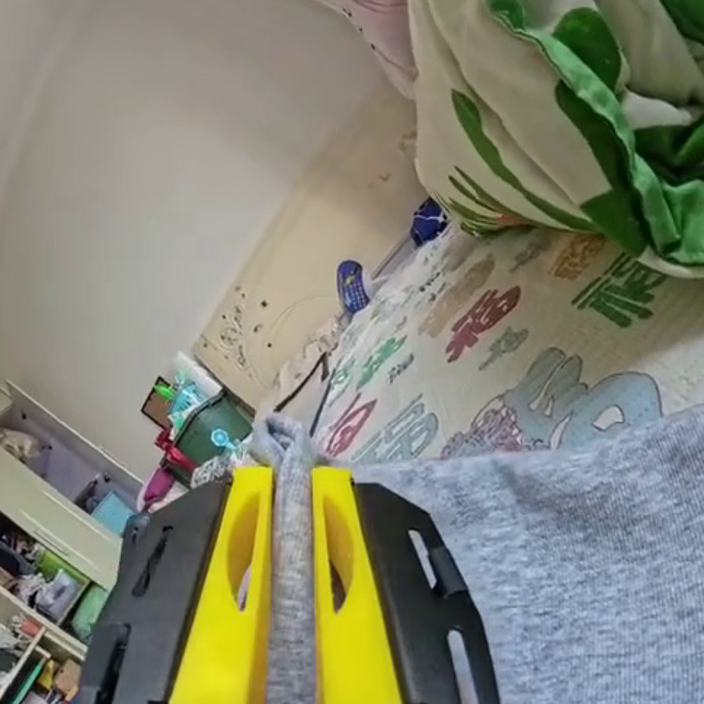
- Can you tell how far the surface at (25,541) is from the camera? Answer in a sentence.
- Measured from the camera, the surface at (25,541) is 3.05 m away.
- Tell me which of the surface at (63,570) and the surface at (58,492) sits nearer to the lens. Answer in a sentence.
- Between the surface at (63,570) and the surface at (58,492), the one closer to the camera is the surface at (63,570).
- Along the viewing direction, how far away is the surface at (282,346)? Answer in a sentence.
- The scene depth at the surface at (282,346) is 3.43 m.
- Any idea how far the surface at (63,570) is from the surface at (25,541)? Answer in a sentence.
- The direct distance between the surface at (63,570) and the surface at (25,541) works out to 0.57 m.
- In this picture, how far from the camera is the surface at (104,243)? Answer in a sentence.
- From the lens, the surface at (104,243) is about 3.30 m away.
